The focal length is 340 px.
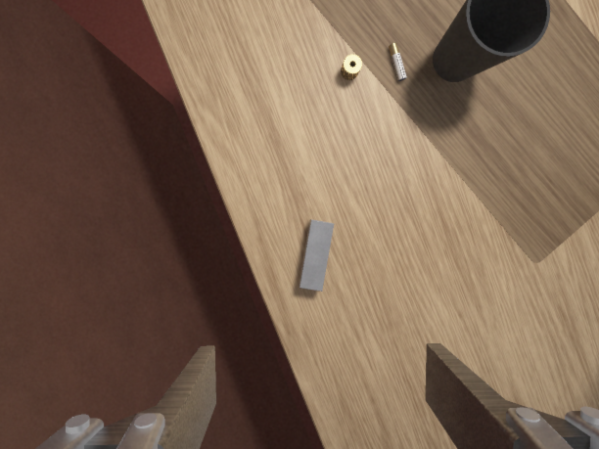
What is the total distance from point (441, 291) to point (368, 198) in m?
0.16

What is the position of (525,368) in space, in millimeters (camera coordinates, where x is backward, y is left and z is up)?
(-458, -299, -190)

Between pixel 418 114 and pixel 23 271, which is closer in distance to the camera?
pixel 23 271

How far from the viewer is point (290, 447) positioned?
976 mm

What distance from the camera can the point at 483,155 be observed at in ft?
1.44

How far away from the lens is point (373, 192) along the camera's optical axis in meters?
0.44

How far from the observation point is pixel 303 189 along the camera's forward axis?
1.430 feet

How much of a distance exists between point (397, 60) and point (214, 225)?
829 mm

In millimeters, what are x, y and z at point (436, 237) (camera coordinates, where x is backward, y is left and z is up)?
(-445, -176, -16)

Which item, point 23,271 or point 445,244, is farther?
point 445,244

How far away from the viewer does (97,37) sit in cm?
118.0

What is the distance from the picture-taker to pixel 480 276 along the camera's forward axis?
44.9 cm

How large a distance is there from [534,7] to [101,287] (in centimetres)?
56.0

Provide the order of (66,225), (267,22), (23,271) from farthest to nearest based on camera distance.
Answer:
(267,22) → (66,225) → (23,271)

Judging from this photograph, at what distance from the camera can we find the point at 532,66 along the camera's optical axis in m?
0.43

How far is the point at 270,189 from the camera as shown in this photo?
1.425 ft

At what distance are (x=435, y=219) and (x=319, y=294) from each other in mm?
177
